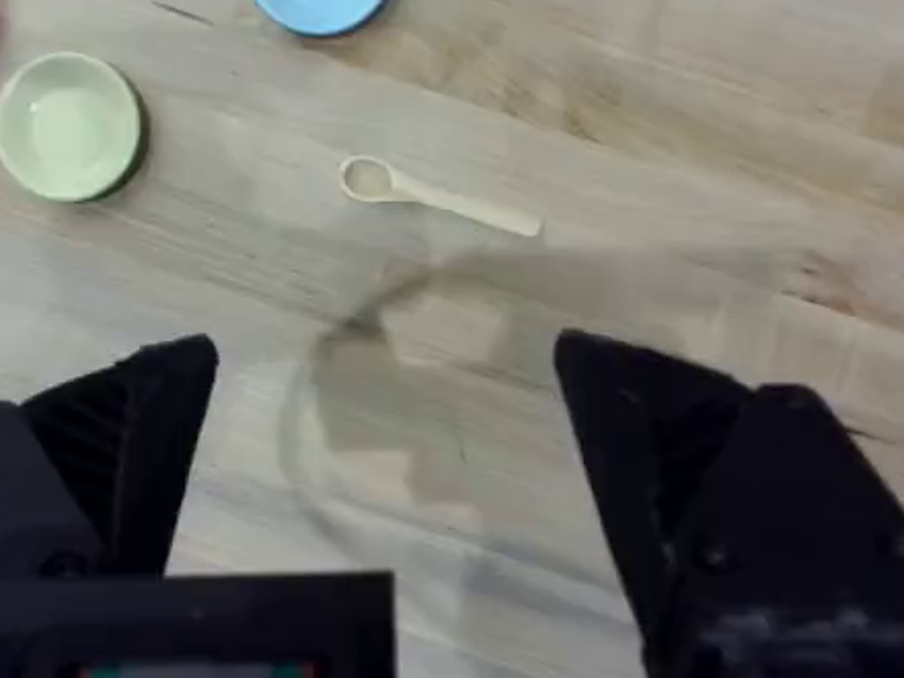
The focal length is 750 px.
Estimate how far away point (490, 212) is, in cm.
40.1
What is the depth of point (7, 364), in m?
0.417
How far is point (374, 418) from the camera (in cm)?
40.8
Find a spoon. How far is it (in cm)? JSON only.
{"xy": [377, 183], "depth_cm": 40.5}
